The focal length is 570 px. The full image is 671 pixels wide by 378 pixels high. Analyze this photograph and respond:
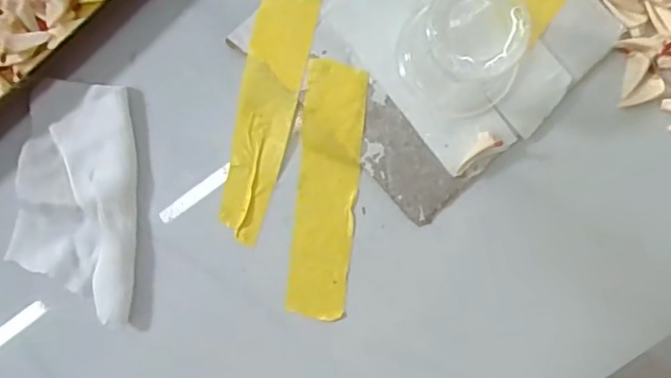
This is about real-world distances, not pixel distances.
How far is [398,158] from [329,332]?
0.202ft

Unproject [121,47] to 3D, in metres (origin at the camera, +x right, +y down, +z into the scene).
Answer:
(-0.070, -0.046, 0.190)

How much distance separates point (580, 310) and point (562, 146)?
5.3 cm

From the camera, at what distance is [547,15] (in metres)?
0.182

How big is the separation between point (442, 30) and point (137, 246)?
4.70 inches

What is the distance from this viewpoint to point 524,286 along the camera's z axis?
7.36 inches

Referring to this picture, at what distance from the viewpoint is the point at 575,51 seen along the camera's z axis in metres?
0.183

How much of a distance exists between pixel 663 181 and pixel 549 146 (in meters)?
0.038

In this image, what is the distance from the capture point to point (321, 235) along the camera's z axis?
191 mm

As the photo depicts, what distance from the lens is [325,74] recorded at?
186mm

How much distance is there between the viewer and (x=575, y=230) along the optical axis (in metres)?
0.186

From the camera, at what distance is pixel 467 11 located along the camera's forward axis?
14.9 centimetres

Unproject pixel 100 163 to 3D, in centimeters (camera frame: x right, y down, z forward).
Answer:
(-7.8, -0.9, 19.0)

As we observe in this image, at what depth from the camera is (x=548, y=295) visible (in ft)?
0.611

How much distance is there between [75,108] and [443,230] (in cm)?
12.9

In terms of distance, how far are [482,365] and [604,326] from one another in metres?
0.041

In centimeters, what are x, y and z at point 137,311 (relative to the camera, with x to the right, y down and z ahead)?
(-6.6, 4.1, 19.1)

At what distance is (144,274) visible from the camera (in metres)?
0.192
